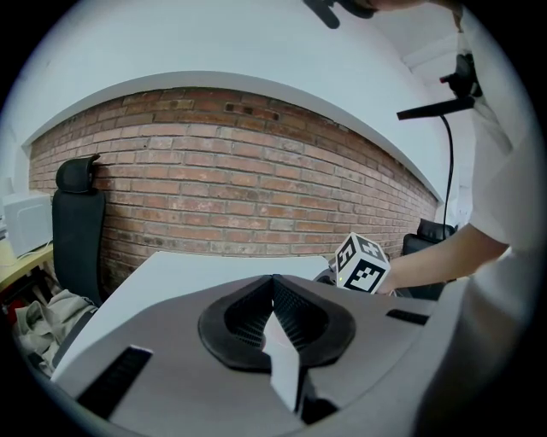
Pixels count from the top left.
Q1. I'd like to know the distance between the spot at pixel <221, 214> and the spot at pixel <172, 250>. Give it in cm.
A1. 28.3 centimeters

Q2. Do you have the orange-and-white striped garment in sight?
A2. no

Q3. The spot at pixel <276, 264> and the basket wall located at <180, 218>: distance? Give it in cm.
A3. I'd need a view that shows the basket wall, and this one doesn't.

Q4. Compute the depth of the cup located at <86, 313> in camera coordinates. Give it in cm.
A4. No cup in view, so I can't say.

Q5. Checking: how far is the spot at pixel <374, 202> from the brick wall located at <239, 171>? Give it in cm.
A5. 84.6 centimeters

